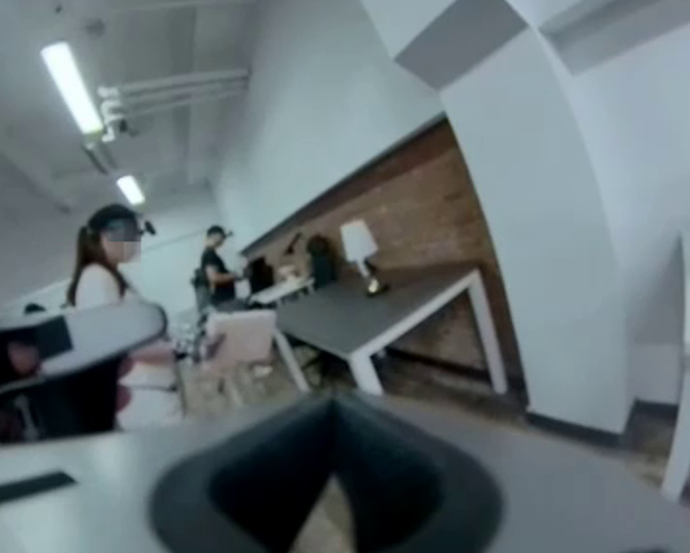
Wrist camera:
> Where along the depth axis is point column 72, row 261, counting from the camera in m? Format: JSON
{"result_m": 4.42}
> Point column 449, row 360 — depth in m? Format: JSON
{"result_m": 1.82}
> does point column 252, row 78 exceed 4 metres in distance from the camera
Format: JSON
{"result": false}
